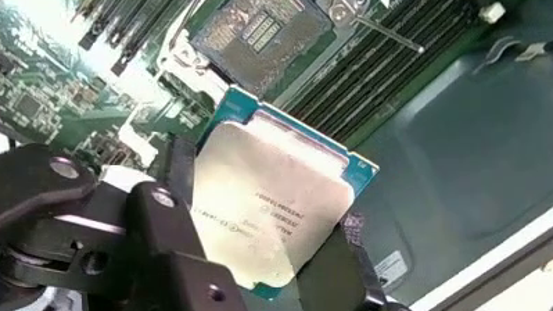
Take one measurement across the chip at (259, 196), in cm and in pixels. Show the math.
Real size ~ 4.2 cm
Edge pixels: (194, 160), (327, 235)
Size in pixels = sqrt((327 - 194)**2 + (235 - 160)**2) = 153 px
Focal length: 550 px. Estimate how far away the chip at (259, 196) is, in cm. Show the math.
Depth = focal length * real size / size in pixels = 550 * 4.2 / 153 = 15.1 cm
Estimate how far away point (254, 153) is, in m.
0.14
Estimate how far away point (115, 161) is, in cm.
34.1
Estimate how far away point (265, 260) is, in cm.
15.5
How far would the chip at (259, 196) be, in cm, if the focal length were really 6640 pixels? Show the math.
Depth = focal length * real size / size in pixels = 6640 * 4.2 / 153 = 182.3 cm
